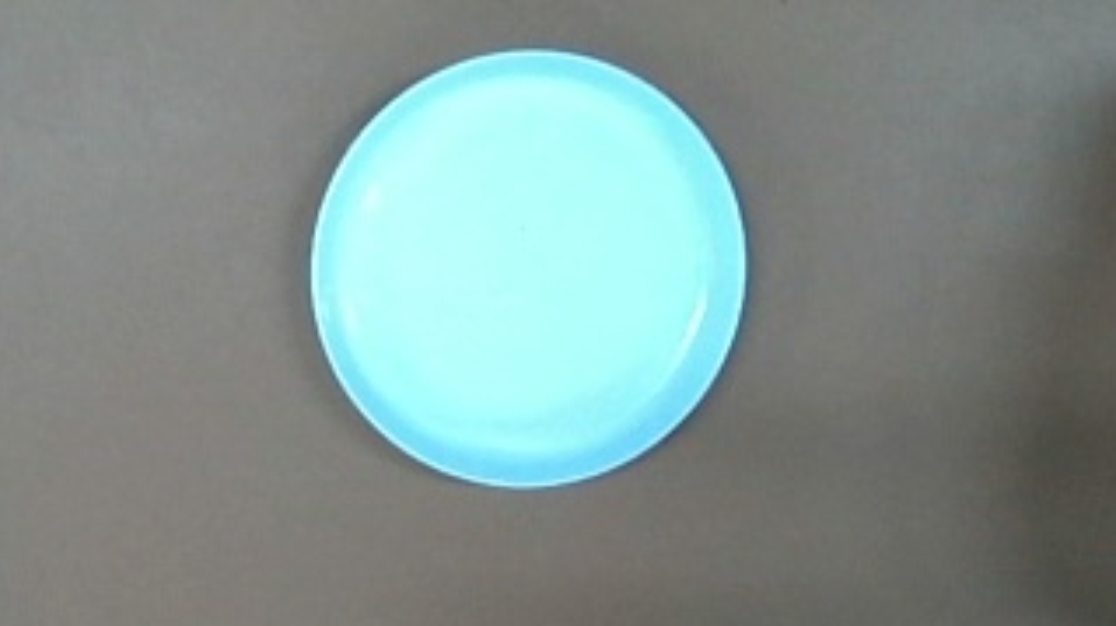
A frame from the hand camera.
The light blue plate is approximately 0.186 metres in width.
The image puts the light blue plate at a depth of 0.590 metres.
